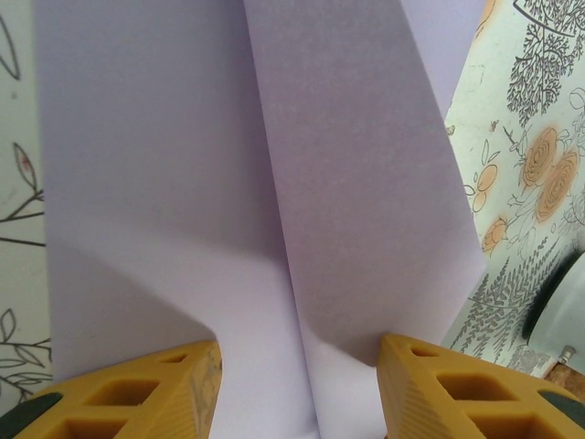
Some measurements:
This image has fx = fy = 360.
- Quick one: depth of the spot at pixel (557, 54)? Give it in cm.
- 13.3cm
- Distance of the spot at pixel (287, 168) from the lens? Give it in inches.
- 3.1in
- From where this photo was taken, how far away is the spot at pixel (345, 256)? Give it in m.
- 0.088m
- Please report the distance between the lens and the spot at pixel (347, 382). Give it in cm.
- 11.1cm
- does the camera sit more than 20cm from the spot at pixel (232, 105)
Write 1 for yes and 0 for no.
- 0
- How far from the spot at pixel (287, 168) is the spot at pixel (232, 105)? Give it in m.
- 0.018m
